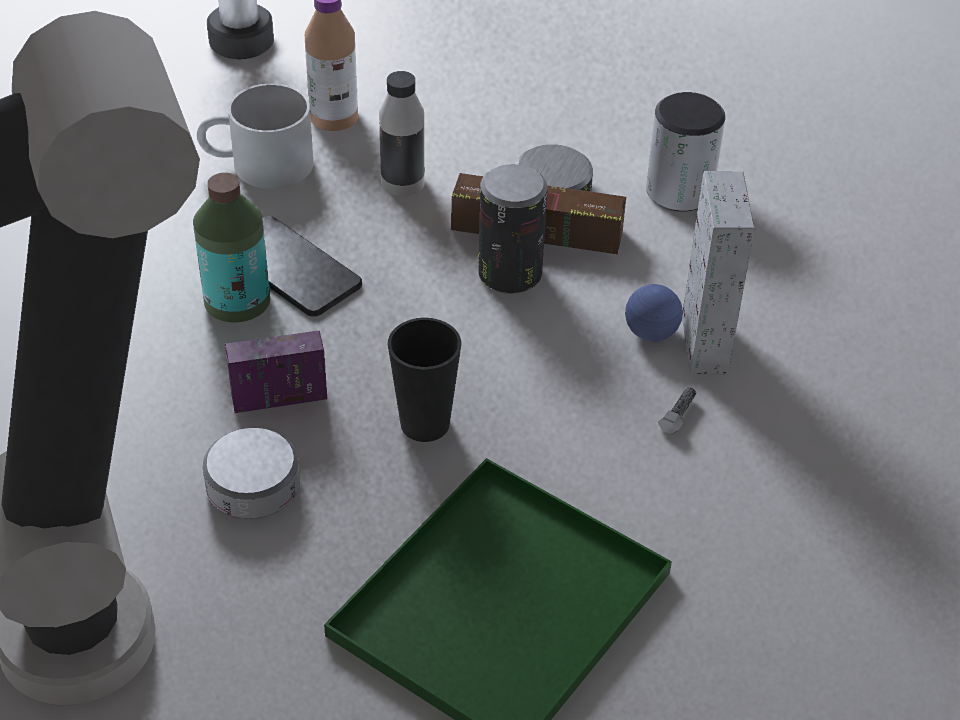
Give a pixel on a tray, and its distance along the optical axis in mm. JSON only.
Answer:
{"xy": [499, 601], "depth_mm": 1386}

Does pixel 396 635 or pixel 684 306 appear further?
pixel 684 306

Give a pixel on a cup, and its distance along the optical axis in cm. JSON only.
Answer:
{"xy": [424, 385], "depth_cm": 145.1}

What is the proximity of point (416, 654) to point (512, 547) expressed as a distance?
0.139m

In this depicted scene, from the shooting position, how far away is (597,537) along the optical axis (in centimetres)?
143.7

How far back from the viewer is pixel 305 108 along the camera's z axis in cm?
177.0

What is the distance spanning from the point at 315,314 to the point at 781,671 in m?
0.587

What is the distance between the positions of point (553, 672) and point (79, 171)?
1.972ft

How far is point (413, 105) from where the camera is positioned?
66.83 inches

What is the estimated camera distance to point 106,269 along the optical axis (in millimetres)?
1046

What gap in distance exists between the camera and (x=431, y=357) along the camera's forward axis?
1.506 m

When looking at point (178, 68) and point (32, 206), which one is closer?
point (32, 206)

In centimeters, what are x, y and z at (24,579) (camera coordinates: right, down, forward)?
(-33.5, 16.2, 119.7)

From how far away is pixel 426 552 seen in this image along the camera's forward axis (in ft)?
4.662

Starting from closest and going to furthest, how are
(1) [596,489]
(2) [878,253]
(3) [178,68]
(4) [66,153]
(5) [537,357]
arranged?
1. (4) [66,153]
2. (1) [596,489]
3. (5) [537,357]
4. (2) [878,253]
5. (3) [178,68]

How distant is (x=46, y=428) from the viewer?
3.711ft

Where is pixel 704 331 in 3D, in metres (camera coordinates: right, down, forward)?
(0.213, -0.027, 1.544)

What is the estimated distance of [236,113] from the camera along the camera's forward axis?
1773 mm

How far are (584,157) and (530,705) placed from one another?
0.678 metres
